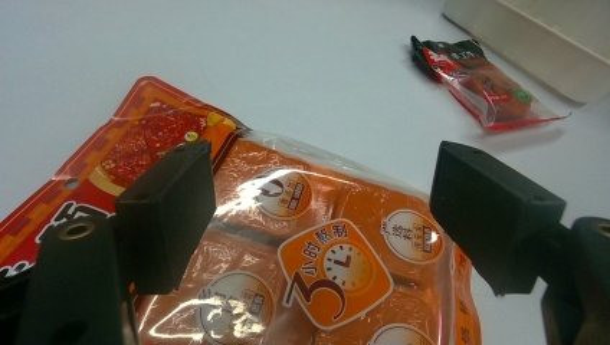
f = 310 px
measured depth of pixel x=510, y=190: 3.0 inches
depth at the flat orange packet at x=317, y=265: 6.3 inches
camera-to-pixel x=180, y=127 distance: 8.4 inches
